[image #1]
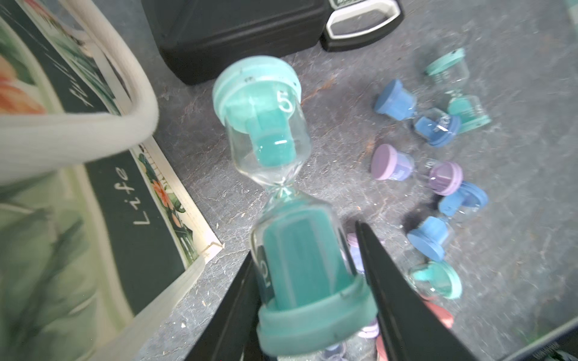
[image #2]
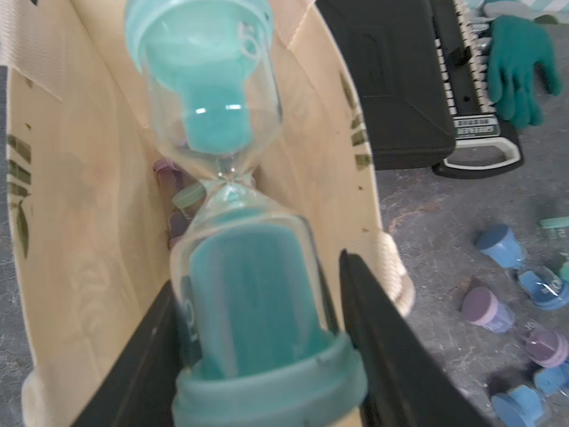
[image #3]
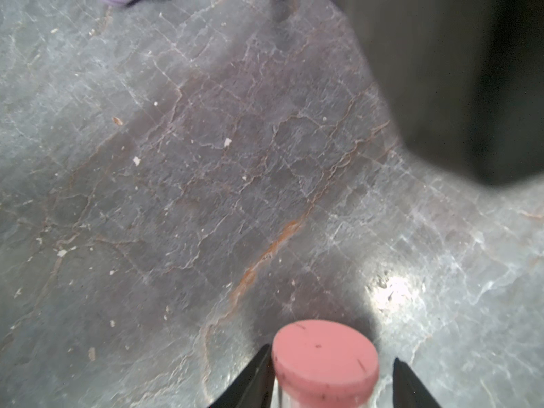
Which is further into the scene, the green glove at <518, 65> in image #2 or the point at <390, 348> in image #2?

green glove at <518, 65> in image #2

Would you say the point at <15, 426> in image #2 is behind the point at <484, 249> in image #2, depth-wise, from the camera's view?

nope

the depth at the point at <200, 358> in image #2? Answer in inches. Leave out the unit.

3

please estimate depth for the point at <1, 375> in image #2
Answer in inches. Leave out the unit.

12

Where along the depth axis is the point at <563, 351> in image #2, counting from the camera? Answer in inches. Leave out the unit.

16

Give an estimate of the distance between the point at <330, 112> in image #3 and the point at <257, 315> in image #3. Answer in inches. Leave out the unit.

4

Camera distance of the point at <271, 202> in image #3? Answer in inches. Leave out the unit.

4

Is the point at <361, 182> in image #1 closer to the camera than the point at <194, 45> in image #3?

nope

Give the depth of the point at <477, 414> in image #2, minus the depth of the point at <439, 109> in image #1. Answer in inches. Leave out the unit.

-9

